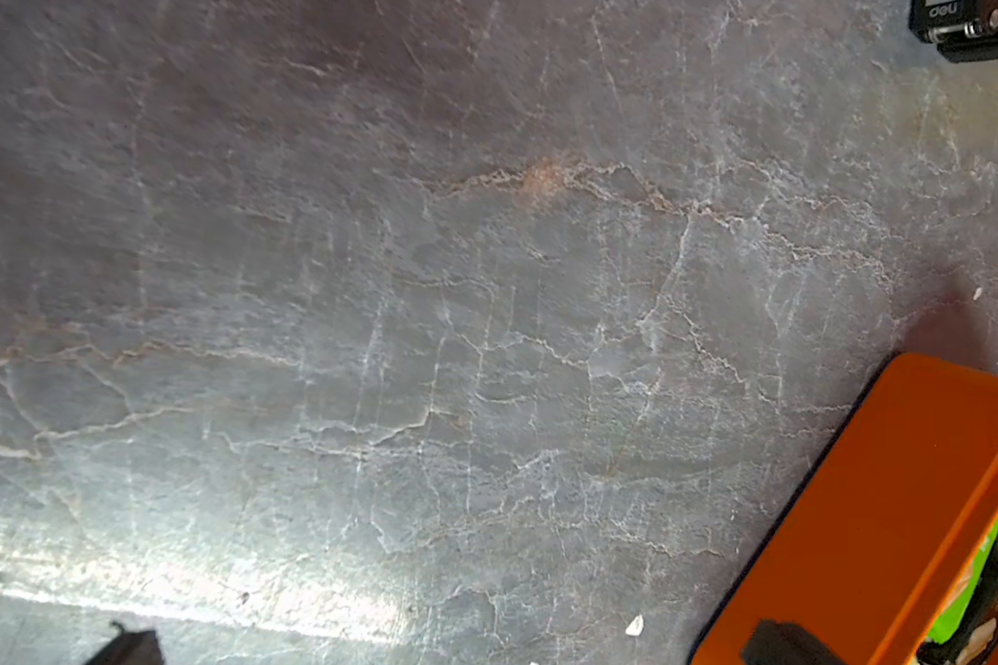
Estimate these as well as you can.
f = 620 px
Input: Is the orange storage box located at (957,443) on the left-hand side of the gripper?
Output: Nope
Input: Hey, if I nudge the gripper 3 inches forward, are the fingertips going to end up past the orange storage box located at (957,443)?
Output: Nope
